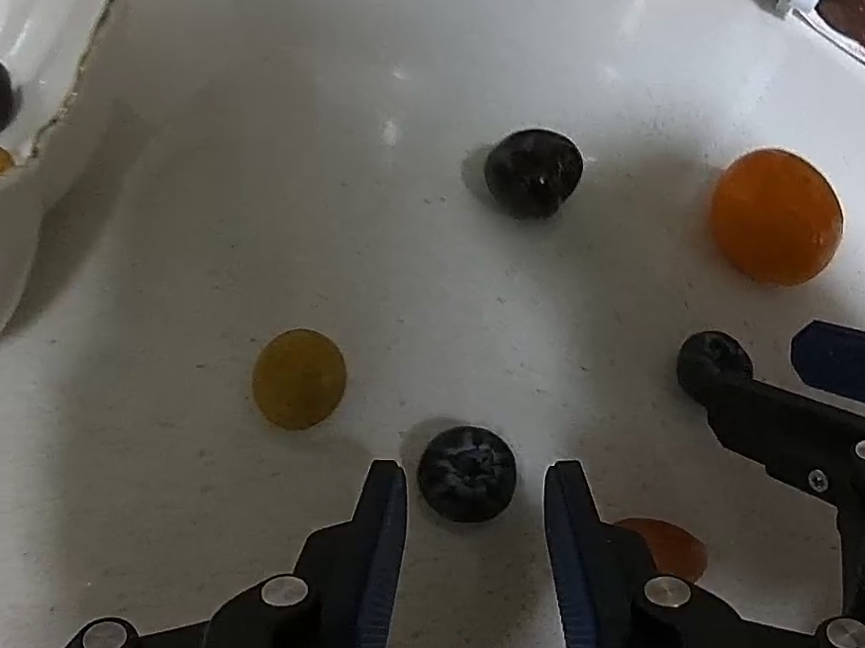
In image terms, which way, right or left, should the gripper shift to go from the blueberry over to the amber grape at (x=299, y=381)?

left

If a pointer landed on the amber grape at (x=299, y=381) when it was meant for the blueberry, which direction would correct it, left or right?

right

